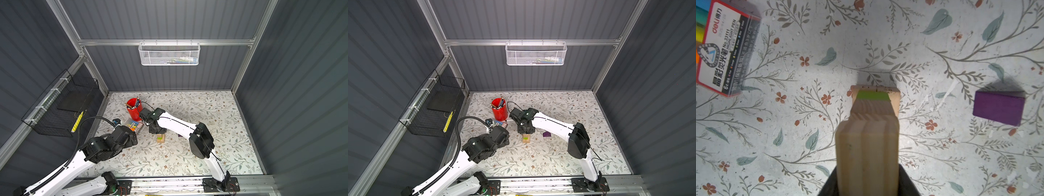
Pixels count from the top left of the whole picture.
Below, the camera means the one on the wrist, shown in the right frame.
[INFO] sideways and up-down end effector shift to the grooved pale wood block at [868, 141]: 0.0 centimetres to the right, 3.8 centimetres up
[INFO] the small purple wooden block at [998, 108] forward offset from the gripper tips along the gripper's axis: 7.4 centimetres
[INFO] the small purple wooden block at [998, 108] sideways distance from gripper: 14.6 centimetres to the right
